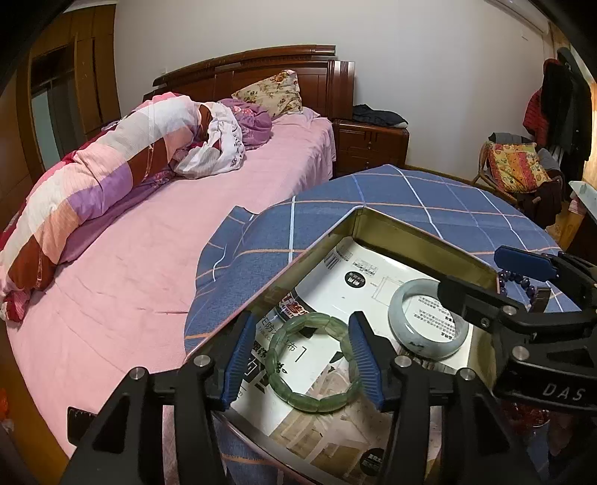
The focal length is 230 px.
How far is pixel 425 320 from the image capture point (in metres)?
0.165

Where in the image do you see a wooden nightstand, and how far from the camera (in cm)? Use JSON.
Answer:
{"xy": [369, 146], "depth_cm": 140.7}

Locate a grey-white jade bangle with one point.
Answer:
(429, 321)

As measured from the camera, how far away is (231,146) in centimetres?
75.4

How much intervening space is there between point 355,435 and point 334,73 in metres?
1.825

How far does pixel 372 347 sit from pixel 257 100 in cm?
164.5

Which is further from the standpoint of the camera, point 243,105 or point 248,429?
point 243,105

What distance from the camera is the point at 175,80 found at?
141.7 cm

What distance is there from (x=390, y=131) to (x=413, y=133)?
487mm

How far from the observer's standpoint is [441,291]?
0.109 metres

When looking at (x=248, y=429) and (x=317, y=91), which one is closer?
(x=248, y=429)

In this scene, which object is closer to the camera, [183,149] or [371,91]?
[183,149]

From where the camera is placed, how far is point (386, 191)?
12.14 inches

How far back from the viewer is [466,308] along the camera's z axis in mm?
87

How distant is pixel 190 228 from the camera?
0.499m

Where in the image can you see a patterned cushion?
(517, 168)

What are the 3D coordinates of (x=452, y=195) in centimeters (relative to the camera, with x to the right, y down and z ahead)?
(25.9, -10.6, 32.0)

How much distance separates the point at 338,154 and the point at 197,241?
1340 mm

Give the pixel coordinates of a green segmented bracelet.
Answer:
(315, 362)

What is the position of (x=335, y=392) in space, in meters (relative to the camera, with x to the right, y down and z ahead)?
(0.022, 0.084, 0.125)

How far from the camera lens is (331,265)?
20.3 cm

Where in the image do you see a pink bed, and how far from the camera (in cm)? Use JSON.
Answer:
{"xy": [149, 243], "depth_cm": 46.2}

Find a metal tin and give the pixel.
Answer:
(418, 228)
